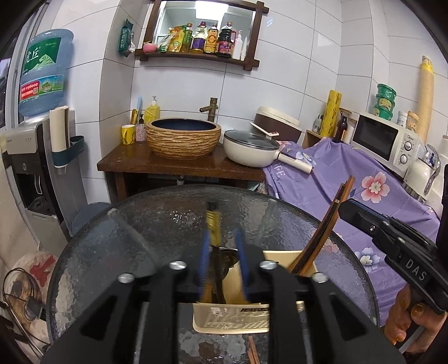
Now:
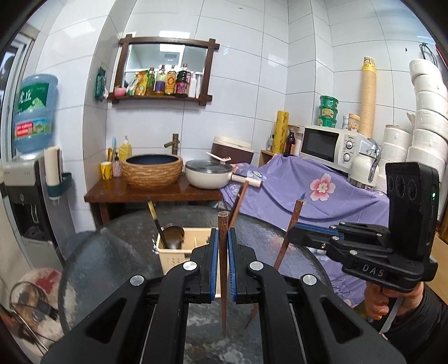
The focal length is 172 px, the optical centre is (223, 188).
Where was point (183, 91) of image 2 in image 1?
[226, 51]
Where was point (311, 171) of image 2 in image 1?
[364, 165]
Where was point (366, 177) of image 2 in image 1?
[422, 188]
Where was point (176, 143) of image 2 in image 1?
[213, 108]
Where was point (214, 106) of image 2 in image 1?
[261, 73]
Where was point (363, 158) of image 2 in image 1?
[422, 166]
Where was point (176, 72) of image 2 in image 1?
[219, 30]
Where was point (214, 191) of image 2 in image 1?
[255, 169]
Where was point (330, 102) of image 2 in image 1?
[388, 92]
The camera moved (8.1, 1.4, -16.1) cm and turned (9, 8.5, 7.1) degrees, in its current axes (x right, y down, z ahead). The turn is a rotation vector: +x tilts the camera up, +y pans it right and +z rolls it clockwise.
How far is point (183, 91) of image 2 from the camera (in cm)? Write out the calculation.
Match in image 1: (226, 51)
Lens distortion: too large to triangulate
Depth by eye ≈ 99.2 cm
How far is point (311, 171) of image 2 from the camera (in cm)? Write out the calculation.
Match in image 1: (364, 165)
Lens distortion: too large to triangulate
Depth by eye ≈ 94.9 cm
